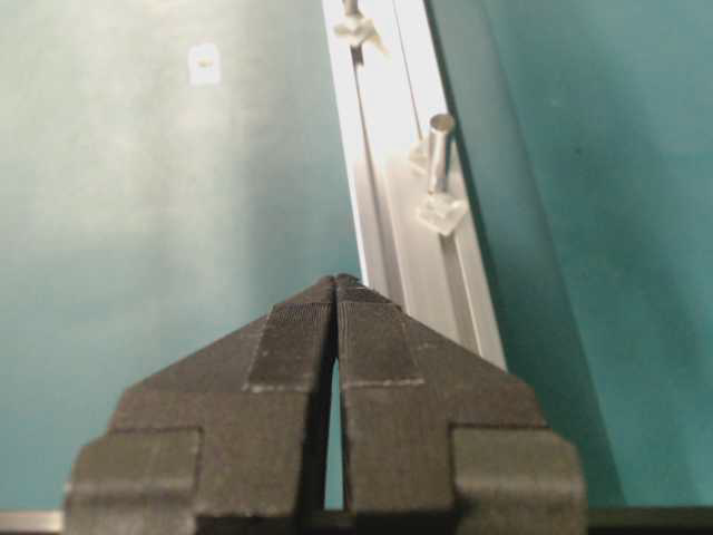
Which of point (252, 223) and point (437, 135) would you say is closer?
point (437, 135)

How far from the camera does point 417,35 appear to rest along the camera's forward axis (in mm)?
420

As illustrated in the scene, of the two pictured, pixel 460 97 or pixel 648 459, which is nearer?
pixel 648 459

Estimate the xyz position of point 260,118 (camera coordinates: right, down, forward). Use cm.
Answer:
(-5.5, -9.5, 43.2)

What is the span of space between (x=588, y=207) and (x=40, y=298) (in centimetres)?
29.9

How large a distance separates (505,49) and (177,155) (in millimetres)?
207

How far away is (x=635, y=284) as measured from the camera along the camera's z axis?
0.366m

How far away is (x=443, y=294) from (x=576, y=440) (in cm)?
9.1

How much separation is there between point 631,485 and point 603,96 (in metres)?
0.220

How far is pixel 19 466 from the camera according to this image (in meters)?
0.350

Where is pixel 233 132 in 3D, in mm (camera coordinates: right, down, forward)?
(-70, -87, 429)

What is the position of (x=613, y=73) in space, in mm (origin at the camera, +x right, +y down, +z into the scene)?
(153, -121, 425)

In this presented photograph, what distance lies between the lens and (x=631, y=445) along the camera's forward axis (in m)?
0.332

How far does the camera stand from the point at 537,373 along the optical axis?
34.9cm

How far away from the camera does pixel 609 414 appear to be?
1.110 feet

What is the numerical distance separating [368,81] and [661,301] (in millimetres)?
198

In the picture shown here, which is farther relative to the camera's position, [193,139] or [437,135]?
[193,139]

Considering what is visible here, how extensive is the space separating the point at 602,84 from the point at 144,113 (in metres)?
0.273

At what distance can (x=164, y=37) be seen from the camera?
1.532 feet

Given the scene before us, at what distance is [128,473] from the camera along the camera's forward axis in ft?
0.243

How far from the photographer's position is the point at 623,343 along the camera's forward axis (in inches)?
13.90
